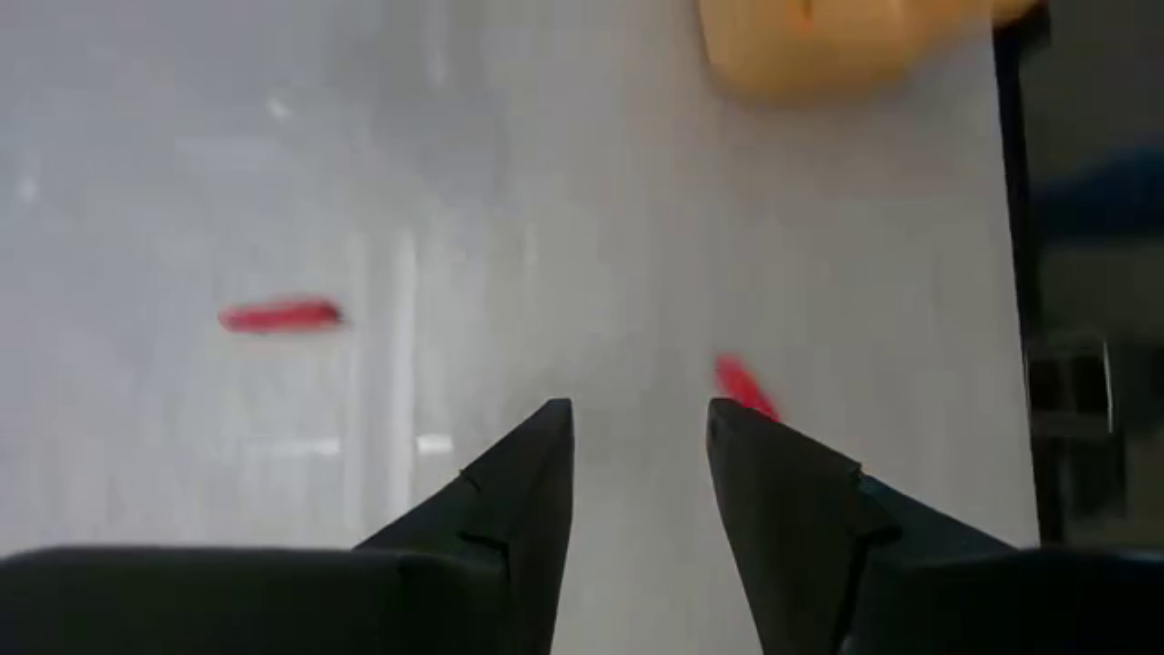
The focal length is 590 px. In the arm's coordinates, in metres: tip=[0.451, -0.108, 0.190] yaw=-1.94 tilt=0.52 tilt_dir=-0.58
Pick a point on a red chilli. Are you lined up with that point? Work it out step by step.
Red chilli: pixel (737, 384)
Spot straight below the gripper: (564, 431)
Error right in the picture ≈ 0.088 m
Error up in the picture ≈ 0.023 m
Picture right, in the arm's axes = (cos(yaw), sin(yaw)) = (cos(-1.94), sin(-1.94)) = (-0.361, -0.933)
Picture up, in the arm's axes = (-sin(yaw), cos(yaw)) = (0.933, -0.361)
Move = error right * picture right + error up * picture up = 0.088 * (-0.361, -0.933) + 0.023 * (0.933, -0.361) = (-0.010, -0.090) m
New position = tip + move = (0.451, -0.108) + (-0.010, -0.090) = (0.441, -0.198) m
Distance to move = sqrt((-0.010)^2 + (-0.090)^2) = 0.091 m
Lined up (within 0.02 m)? 0.091 >= 0.02, so no
